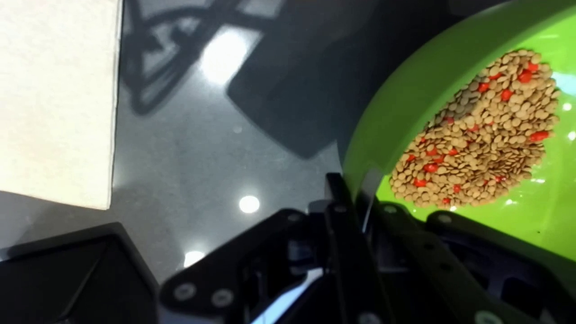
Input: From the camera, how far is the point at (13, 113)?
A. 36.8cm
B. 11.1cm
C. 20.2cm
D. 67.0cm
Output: C
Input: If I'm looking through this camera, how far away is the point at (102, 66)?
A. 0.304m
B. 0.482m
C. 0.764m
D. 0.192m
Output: D
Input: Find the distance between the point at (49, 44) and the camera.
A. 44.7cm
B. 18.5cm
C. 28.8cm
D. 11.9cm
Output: B
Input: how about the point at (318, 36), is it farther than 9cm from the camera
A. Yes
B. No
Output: A
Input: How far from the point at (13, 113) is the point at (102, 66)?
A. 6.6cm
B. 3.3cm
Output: A
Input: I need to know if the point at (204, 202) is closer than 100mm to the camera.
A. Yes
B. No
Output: B
